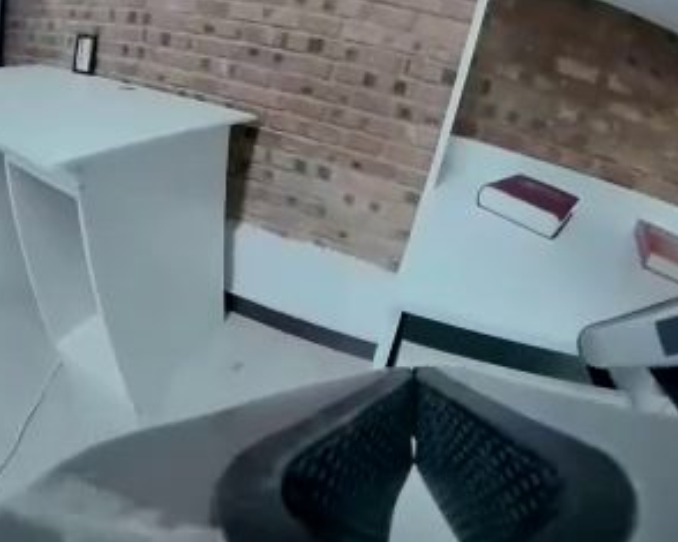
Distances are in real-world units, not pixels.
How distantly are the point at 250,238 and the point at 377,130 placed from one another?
0.562 metres

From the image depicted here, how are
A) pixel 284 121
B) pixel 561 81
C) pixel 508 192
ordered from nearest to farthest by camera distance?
pixel 508 192
pixel 561 81
pixel 284 121

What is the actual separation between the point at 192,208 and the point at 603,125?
111.3 cm

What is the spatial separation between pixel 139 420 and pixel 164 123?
2.576 ft

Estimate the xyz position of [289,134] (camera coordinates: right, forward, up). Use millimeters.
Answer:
(-156, 984, 397)

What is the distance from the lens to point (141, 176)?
2.247ft

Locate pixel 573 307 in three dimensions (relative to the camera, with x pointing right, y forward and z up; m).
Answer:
(0.278, 0.370, -0.056)

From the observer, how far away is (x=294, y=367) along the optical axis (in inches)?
46.57

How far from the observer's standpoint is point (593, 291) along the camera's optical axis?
1.344 feet

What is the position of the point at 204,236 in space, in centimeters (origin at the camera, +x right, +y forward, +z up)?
(-38.7, 99.0, 8.9)

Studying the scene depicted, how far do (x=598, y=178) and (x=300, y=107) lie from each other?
0.876 meters

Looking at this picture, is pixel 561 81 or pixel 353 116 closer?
pixel 561 81

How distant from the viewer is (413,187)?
0.951m

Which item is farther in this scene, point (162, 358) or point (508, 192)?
point (162, 358)

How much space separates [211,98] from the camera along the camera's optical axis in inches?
39.44

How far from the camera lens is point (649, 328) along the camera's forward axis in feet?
0.461

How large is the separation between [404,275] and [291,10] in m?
0.852

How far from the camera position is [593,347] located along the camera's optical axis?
0.576ft

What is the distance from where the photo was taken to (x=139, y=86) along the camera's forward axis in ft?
3.463

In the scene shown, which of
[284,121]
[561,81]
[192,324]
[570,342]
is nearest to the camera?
[570,342]

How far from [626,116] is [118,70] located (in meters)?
1.667

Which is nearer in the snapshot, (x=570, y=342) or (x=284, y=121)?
(x=570, y=342)

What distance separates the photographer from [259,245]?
117.8cm
